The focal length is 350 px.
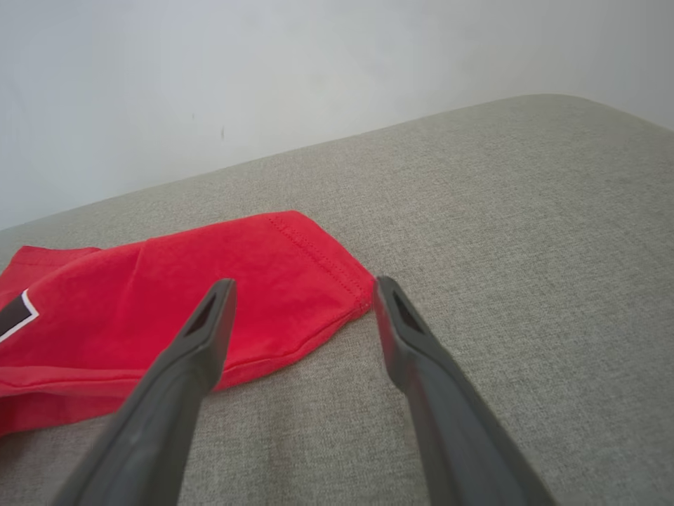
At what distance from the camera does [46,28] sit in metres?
0.397

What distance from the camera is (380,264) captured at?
0.199 meters

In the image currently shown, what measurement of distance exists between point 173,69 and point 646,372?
54.6cm

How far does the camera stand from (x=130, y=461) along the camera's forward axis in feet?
0.178

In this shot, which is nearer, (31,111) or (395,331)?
(395,331)

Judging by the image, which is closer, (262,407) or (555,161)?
(262,407)

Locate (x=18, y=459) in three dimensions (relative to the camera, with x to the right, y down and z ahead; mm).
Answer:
(-148, 96, 145)

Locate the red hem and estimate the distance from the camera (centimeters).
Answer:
[324, 263], 17.7 centimeters

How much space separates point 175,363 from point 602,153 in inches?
12.33

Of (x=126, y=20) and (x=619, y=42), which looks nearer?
(x=126, y=20)

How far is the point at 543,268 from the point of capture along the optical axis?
0.181 meters

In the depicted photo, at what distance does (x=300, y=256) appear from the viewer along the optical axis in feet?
0.587

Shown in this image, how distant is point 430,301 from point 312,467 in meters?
0.092

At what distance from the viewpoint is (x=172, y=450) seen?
6.3cm

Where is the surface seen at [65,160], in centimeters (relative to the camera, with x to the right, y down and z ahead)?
(-41.2, -14.1, 49.1)

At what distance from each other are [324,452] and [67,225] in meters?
0.340

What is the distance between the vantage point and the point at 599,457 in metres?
0.117

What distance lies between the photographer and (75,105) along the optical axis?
45.3cm
